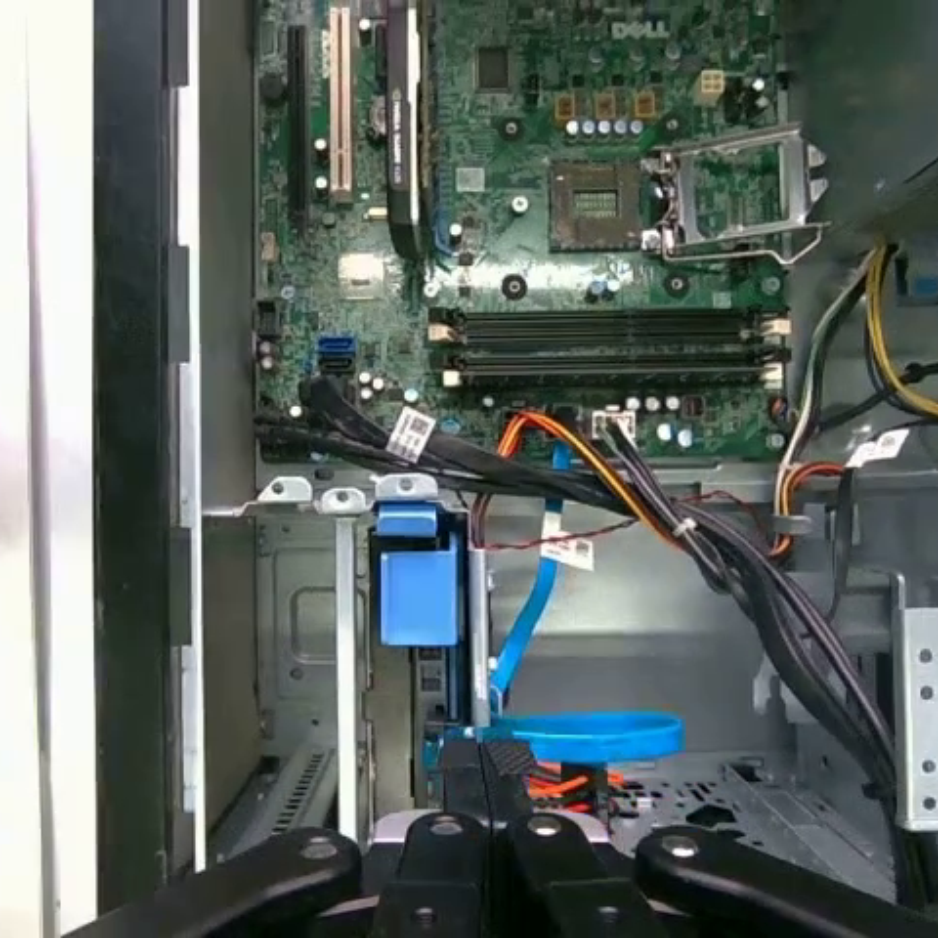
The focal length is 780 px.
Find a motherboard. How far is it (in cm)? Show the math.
Location: (520, 196)
Edges: (261, 225), (788, 230)
Size in the image = √((788 - 261)² + (230 - 225)²) = 527 px
Physical size ≈ 23.6 cm
Depth = focal length × physical size / size in the image = 780 × 23.6 / 527 = 34.9 cm
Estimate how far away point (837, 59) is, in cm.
31.9
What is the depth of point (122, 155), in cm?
20.4
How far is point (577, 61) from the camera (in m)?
0.362
